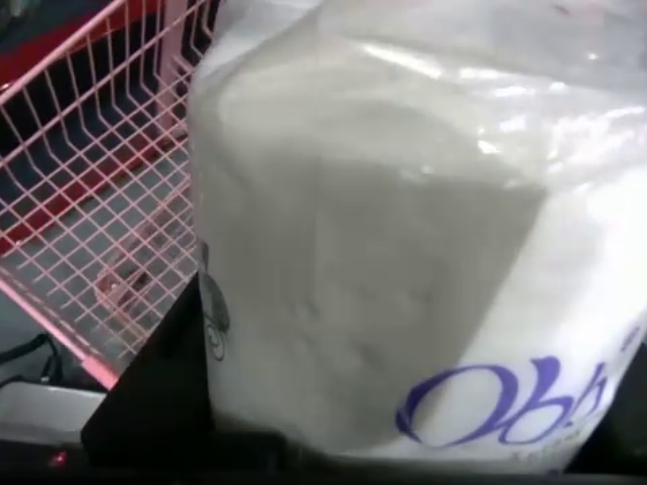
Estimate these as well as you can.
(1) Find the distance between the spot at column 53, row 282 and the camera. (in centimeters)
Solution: ~104.9 cm
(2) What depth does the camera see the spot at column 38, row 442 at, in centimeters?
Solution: ~80.9 cm
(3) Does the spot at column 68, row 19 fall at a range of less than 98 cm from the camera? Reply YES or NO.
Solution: YES
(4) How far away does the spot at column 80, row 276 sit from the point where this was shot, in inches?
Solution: ~41.8 in
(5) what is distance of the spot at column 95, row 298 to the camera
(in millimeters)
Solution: ~1067 mm
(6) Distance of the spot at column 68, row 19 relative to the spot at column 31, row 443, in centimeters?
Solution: ~71.8 cm
